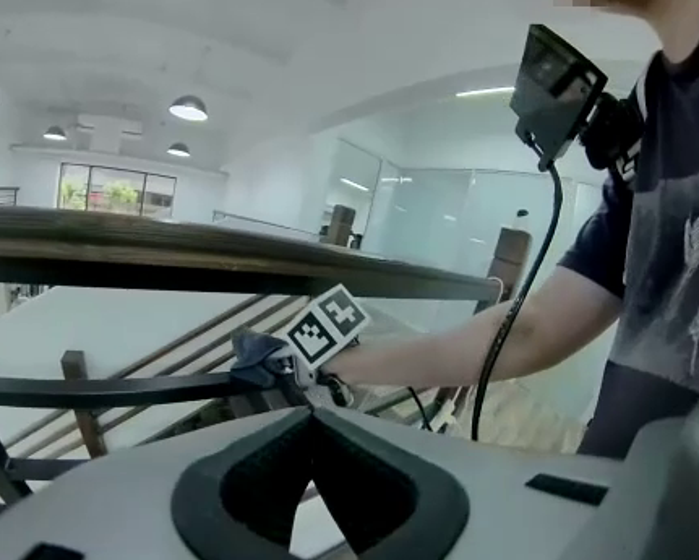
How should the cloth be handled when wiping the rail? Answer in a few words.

Grip it firmly and wipe along the rail.

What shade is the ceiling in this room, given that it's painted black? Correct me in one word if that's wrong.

White

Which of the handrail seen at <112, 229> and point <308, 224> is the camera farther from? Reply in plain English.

point <308, 224>

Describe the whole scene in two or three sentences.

A person in a dark T-shirt reaches an arm toward a dark railing, where a blue-grey cloth is held near a black-and-white marker card. Behind the railing is a bright white room with hanging lamps, a window and glass panels. Part of the gripper fills the bottom of the view.

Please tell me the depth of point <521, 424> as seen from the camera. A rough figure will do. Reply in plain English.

About 1.7 m.

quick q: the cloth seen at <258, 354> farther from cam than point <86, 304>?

Nope

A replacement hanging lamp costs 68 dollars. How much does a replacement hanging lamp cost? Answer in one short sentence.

It costs 68 dollars.

